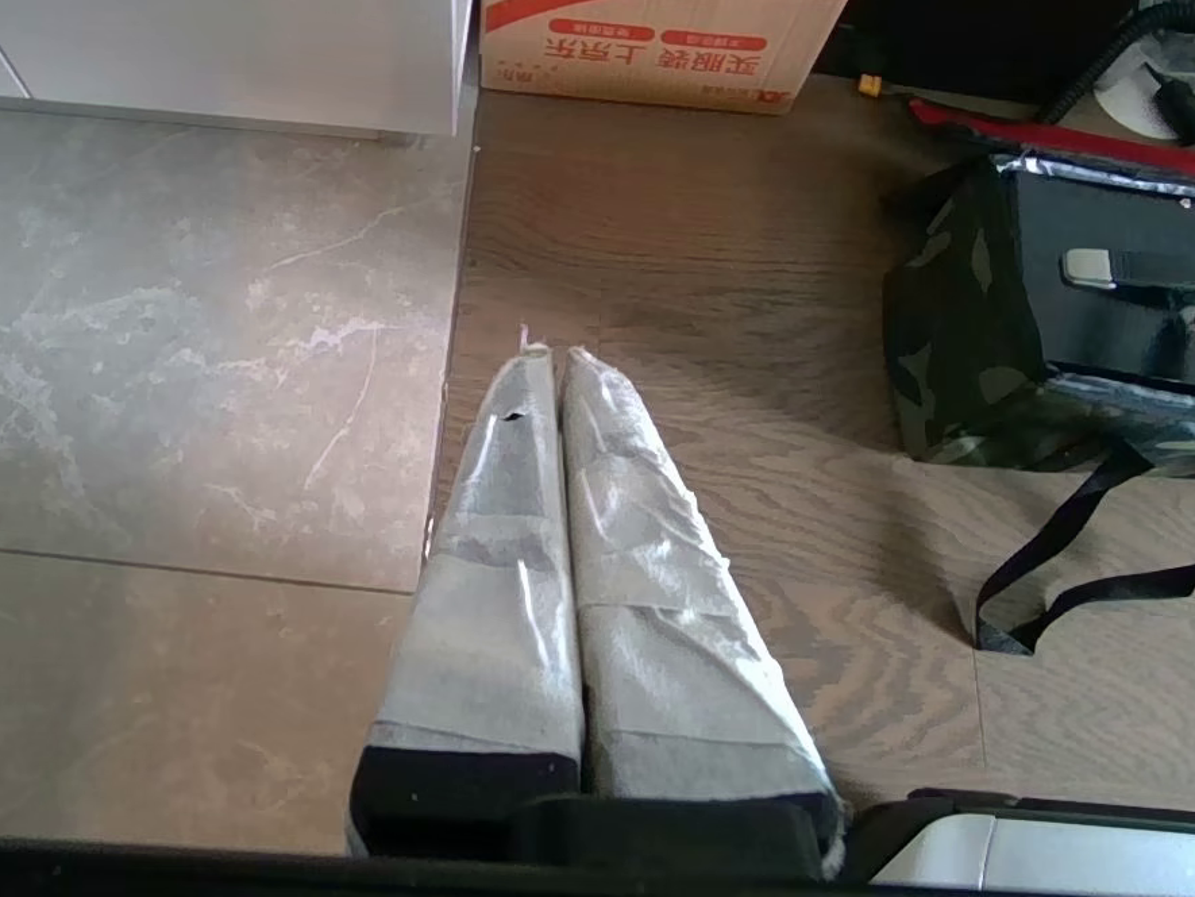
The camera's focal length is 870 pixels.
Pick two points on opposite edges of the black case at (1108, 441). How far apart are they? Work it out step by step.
Actual span ≈ 34.1 cm
Edges: (1108, 165), (1108, 601)
Span in pixels = 601 - 165 = 436 px
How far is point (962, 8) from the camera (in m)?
0.767
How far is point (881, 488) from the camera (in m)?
0.722
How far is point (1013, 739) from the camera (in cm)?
65.5
